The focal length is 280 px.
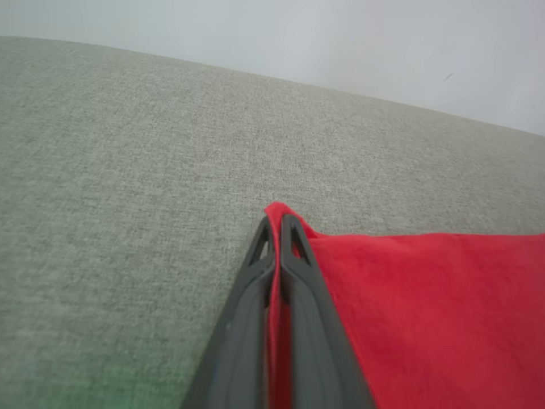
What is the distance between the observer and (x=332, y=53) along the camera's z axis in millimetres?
388

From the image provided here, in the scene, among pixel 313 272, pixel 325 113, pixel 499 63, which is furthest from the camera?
pixel 499 63

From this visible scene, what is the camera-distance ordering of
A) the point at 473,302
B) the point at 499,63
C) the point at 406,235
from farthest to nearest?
the point at 499,63 → the point at 406,235 → the point at 473,302

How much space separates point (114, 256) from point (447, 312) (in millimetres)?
123

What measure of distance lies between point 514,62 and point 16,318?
0.609 m

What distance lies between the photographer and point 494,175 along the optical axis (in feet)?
0.649

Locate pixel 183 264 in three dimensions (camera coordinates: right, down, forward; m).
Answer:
(-0.032, 0.022, 0.100)

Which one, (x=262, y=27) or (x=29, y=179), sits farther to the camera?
(x=262, y=27)

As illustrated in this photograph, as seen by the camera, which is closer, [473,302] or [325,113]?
[473,302]

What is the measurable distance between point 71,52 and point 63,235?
0.221 meters

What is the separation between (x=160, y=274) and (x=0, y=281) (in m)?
0.049

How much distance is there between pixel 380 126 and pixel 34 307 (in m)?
0.229

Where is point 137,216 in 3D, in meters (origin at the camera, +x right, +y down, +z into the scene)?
(-0.054, 0.005, 0.110)

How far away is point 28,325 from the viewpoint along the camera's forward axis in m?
0.079

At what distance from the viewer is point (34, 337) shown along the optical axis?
0.253 feet

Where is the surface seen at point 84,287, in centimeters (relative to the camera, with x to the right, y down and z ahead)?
(-6.1, 2.7, 8.9)

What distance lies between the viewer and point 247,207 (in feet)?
0.407

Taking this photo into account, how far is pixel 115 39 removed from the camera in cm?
36.4

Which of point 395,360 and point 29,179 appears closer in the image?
point 395,360

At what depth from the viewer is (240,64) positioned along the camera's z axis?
394mm

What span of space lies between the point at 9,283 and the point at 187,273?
5.5 cm

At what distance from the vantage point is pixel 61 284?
3.46 inches

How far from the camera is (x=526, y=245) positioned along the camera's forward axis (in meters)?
0.137
